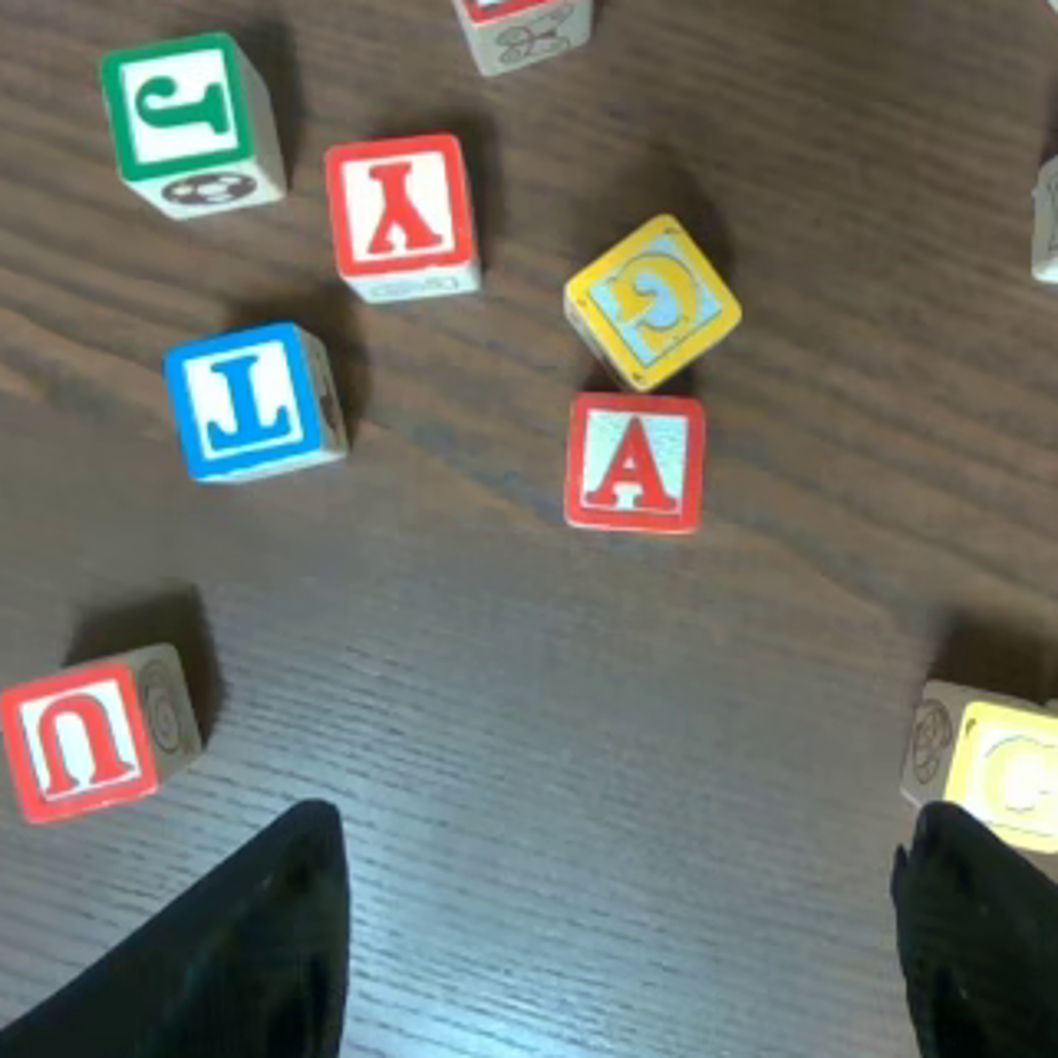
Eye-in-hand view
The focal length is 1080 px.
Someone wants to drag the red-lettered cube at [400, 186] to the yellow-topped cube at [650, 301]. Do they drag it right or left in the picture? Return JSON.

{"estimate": "right"}

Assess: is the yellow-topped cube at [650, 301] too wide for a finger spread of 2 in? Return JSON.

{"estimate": false}

